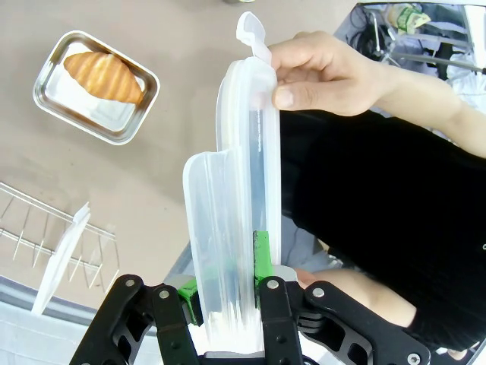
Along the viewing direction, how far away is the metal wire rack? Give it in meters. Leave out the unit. 0.402
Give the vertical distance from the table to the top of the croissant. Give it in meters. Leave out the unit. 0.052
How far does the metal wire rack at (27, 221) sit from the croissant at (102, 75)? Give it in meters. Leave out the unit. 0.305
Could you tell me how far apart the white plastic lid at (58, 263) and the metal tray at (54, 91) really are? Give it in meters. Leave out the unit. 0.271
